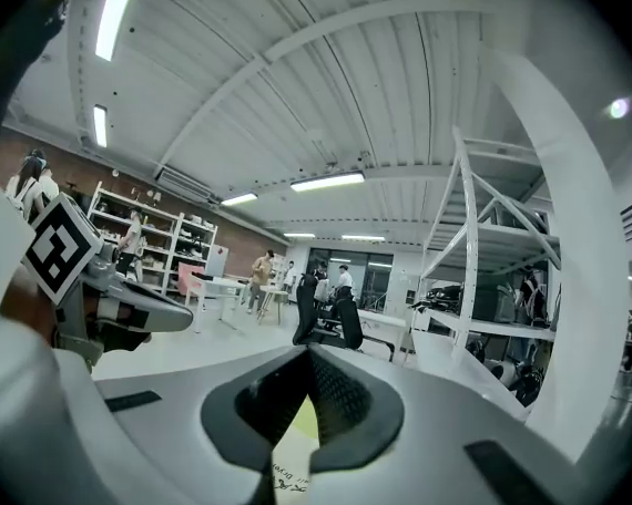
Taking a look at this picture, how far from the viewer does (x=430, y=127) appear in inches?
55.68

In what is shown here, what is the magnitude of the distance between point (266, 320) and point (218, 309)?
1.106 m

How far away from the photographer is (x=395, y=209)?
3.408 metres

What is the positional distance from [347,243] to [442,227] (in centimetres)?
342.6

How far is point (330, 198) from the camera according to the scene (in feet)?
11.781

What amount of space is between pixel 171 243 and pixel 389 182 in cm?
470.9

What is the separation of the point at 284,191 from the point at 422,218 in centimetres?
307.4

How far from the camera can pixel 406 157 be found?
1966mm

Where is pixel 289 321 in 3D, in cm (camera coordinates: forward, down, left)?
(386.7, 169.5, 63.4)

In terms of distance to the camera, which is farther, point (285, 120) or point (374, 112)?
point (285, 120)

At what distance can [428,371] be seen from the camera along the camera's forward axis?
860 mm

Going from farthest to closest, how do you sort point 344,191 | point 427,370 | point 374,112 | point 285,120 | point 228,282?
1. point 344,191
2. point 228,282
3. point 285,120
4. point 374,112
5. point 427,370

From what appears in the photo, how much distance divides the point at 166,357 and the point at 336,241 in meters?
4.614

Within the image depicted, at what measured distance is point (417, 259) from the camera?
14.569ft

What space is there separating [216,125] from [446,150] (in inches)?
118.97

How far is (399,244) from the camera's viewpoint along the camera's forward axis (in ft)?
14.857

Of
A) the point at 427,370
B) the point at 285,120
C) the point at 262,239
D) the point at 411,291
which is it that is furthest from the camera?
the point at 262,239

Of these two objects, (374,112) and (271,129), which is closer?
(374,112)

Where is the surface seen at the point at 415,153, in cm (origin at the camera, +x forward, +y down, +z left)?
(184.5, -129.5, -127.9)

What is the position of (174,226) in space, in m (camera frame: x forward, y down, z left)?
(3.236, -0.666, 3.320)

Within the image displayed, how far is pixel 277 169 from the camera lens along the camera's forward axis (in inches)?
112.21

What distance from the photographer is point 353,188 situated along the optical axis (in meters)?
3.045

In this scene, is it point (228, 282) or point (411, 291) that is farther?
point (411, 291)
